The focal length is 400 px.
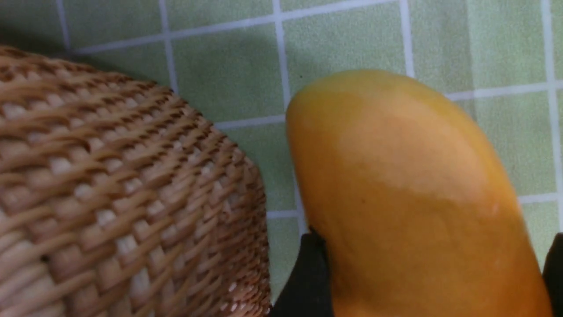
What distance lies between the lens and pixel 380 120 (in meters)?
0.106

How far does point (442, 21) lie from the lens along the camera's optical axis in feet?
0.502

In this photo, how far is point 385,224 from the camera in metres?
0.102

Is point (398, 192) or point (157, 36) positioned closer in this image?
point (398, 192)

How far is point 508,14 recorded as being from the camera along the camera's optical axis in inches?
5.77

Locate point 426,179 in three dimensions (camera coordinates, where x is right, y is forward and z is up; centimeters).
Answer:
(3.6, 10.0, -0.4)

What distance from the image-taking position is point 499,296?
0.097 m

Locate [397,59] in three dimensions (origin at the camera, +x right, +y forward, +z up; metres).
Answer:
(0.044, 0.157, 0.041)

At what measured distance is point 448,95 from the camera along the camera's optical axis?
0.153 m

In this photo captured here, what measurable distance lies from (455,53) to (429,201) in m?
0.080

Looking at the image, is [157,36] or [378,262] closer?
[378,262]

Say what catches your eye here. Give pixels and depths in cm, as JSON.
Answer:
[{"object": "mango", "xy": [409, 197], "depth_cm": 10.0}]

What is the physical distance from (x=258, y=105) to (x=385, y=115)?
0.072m

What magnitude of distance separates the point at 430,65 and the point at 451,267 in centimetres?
8.6

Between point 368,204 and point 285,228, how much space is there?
0.068 m

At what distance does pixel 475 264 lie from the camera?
0.320 feet

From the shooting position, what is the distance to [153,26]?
171 millimetres
